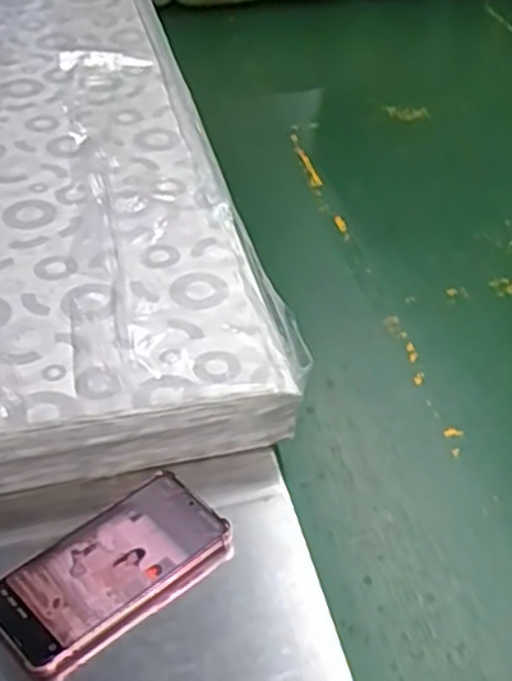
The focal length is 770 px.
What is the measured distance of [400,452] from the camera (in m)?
0.65

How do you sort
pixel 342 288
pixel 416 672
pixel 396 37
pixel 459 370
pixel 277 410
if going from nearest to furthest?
pixel 416 672 < pixel 277 410 < pixel 459 370 < pixel 342 288 < pixel 396 37

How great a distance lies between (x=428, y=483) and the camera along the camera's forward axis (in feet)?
2.02

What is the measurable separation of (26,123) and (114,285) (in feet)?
0.99

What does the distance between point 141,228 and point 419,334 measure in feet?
0.91

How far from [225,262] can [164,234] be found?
0.07 m

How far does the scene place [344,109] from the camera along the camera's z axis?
3.736ft

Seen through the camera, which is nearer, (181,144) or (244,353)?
(244,353)

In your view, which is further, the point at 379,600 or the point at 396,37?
the point at 396,37

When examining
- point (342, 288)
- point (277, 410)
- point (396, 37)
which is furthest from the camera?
point (396, 37)

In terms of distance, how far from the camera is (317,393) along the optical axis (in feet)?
2.36

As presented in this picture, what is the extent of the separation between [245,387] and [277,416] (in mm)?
37

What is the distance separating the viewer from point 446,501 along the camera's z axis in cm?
60.2

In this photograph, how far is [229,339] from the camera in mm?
624

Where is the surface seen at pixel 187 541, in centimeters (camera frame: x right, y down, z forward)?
(-4.8, 14.1, 52.8)

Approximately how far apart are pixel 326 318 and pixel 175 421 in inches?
10.34

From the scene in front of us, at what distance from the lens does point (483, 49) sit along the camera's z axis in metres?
1.33

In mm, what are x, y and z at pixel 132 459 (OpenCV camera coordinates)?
(-93, 92, 584)

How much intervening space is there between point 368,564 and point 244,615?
0.11m

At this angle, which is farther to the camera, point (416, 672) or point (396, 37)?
point (396, 37)

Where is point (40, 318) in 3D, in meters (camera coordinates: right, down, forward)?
(-0.170, -0.013, 0.641)

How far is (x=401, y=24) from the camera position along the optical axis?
1361 mm

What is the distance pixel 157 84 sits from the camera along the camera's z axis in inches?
37.96
